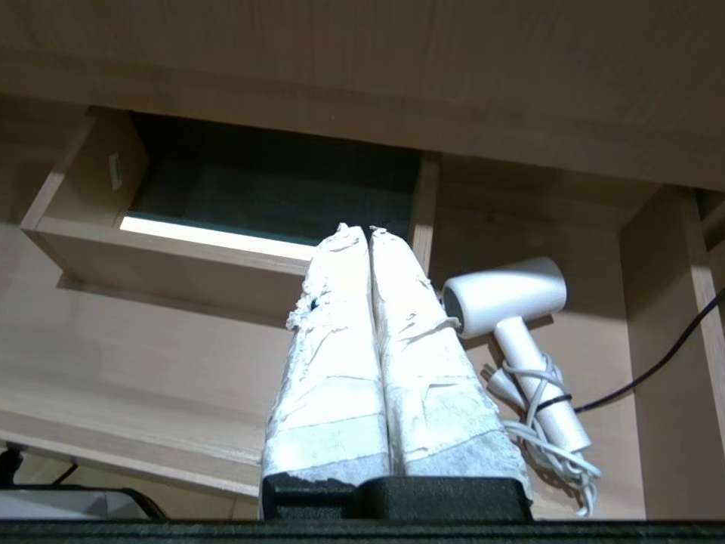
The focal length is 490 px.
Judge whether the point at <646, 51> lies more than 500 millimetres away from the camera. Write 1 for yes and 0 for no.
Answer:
0
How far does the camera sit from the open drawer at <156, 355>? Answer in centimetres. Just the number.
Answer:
51.2
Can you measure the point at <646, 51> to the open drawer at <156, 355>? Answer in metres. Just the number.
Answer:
0.511
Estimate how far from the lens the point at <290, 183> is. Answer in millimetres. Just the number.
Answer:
660
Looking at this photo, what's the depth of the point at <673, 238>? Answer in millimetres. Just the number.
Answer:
516
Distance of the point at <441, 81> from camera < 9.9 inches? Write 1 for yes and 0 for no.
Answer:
0
